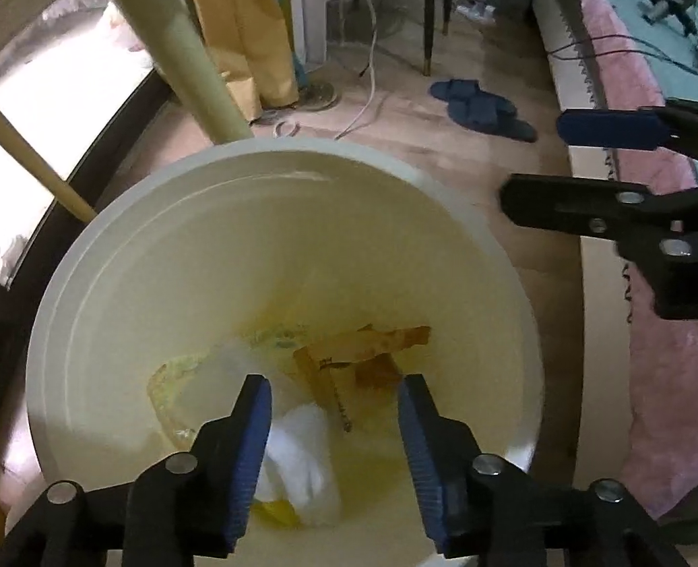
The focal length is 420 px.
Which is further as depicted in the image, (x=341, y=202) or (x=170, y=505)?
(x=341, y=202)

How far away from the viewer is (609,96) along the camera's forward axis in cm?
64.2

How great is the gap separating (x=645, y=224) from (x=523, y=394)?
0.085 meters

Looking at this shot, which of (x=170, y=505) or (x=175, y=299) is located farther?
(x=175, y=299)

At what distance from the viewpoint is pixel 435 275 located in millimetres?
218

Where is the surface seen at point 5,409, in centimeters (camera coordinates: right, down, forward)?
(-75.0, 28.3, 65.1)

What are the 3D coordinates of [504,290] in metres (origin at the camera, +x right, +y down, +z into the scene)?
(0.069, 0.003, 0.174)

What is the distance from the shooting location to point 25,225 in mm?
781

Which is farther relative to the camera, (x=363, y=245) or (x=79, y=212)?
(x=79, y=212)

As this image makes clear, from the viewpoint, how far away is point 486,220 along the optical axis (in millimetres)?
883

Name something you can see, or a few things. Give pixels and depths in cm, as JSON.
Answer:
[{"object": "cream bin", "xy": [515, 308], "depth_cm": 17.0}]

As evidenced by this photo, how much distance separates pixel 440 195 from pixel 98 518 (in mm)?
188

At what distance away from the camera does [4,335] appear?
0.660 metres

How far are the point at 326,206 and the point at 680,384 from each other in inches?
16.09

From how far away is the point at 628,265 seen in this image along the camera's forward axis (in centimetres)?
53.0

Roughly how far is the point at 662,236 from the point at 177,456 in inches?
4.99

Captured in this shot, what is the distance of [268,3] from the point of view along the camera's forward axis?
0.825 m

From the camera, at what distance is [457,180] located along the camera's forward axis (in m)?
0.941
